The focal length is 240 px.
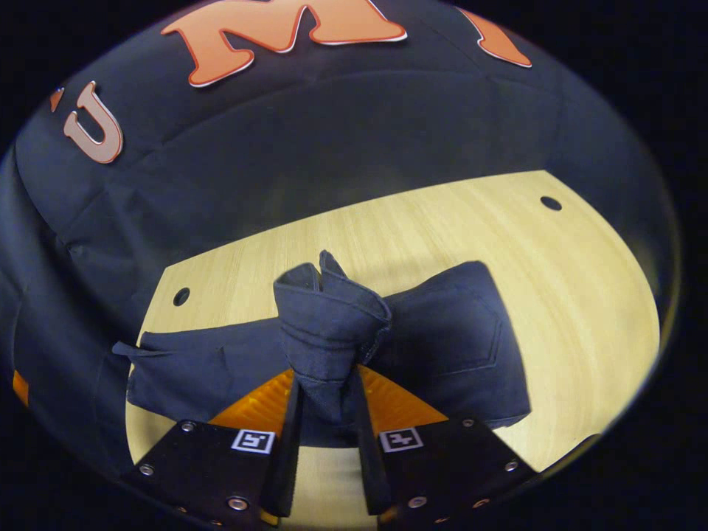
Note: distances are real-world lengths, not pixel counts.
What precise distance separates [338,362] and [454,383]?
0.543ft

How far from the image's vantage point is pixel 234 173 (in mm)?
396

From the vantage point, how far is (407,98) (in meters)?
0.305

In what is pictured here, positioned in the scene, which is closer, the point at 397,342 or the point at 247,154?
the point at 397,342

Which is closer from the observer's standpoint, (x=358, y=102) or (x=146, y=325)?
(x=358, y=102)

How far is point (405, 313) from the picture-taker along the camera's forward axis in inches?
10.61

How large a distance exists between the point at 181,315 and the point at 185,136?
17.47 inches

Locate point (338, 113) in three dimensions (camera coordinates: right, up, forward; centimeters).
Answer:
(-1.5, 29.2, 32.5)

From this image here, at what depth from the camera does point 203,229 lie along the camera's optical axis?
0.512m

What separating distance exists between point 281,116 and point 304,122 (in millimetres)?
41

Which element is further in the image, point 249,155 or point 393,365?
point 249,155

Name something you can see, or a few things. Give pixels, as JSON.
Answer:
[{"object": "worktop", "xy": [571, 280]}]

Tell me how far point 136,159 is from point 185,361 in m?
0.489

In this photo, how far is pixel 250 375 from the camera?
0.268 m

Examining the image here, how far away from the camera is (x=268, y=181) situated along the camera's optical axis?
1.403ft

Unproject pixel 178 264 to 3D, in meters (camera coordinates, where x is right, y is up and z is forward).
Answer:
(-0.550, 0.008, 0.600)

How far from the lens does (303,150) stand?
1.253 ft

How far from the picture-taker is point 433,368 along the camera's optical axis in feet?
0.720
